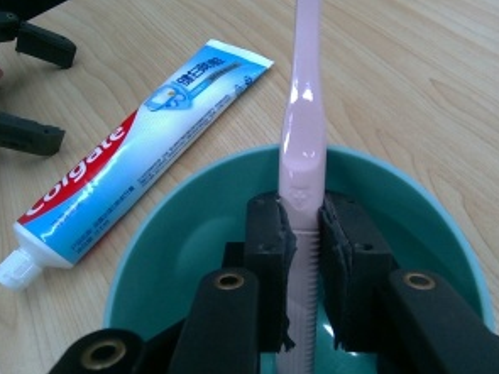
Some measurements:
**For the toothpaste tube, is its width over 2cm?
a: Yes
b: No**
a

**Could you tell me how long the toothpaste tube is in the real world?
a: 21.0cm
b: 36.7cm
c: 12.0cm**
a

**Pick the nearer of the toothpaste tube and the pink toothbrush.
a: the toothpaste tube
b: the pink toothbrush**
b

